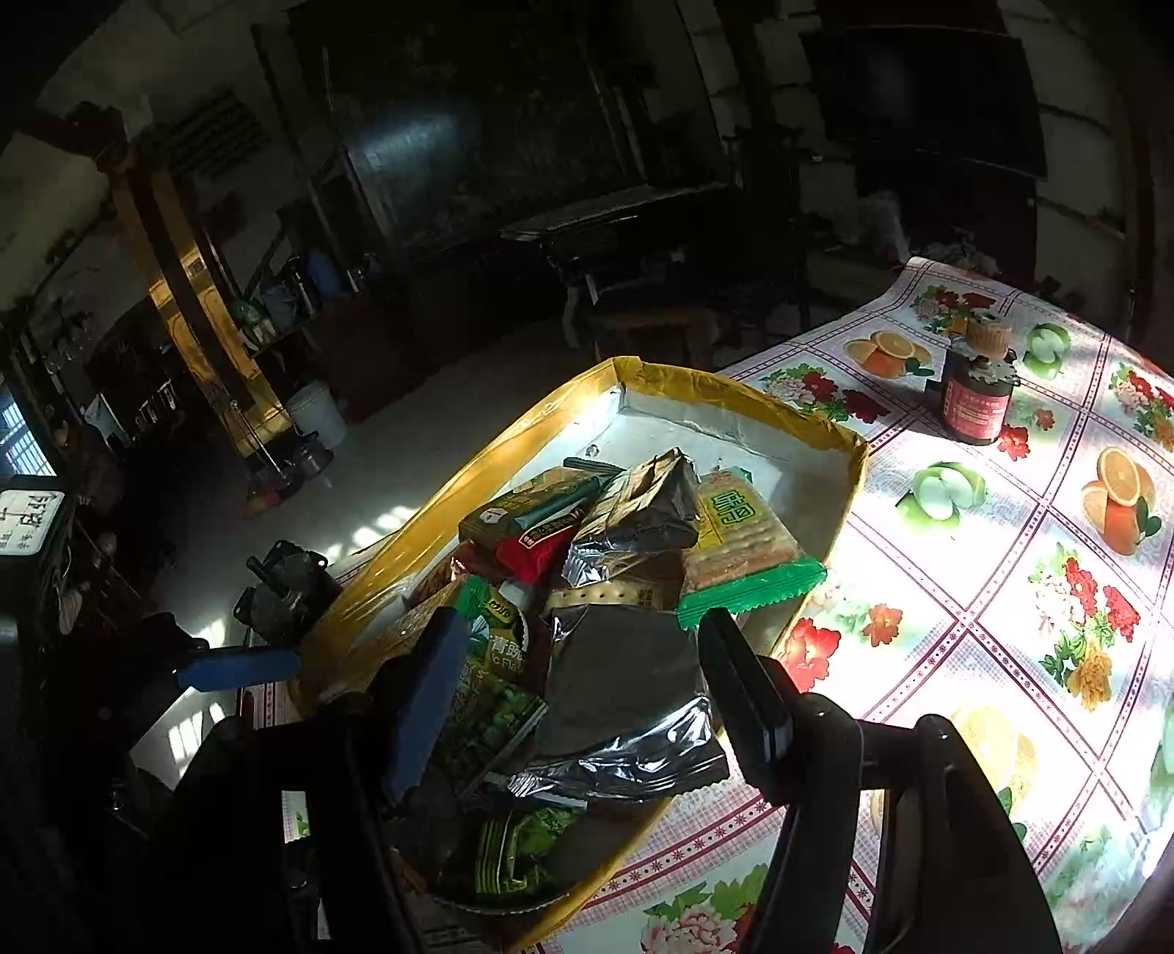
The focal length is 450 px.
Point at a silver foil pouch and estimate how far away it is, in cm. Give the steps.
Pixel: (646, 511)
Endpoints: (572, 540), (696, 492)
Apparent size = sqrt((696 - 572)^2 + (540 - 492)^2) = 133 px
True size: about 6.2 cm
Depth = focal length * true size / apparent size = 450 * 6.2 / 133 = 21.0 cm
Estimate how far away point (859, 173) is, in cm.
158.1
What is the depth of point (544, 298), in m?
2.656
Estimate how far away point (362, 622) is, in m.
0.228
